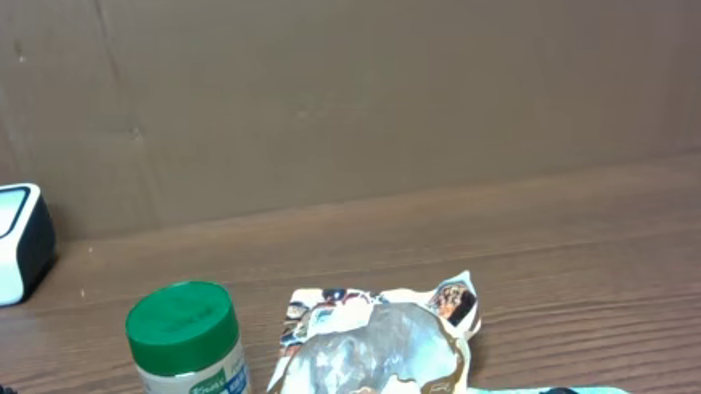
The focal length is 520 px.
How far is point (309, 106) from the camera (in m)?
0.596
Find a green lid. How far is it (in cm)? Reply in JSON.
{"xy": [180, 327], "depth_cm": 29.9}
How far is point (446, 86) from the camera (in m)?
0.585
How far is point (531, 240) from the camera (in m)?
0.490
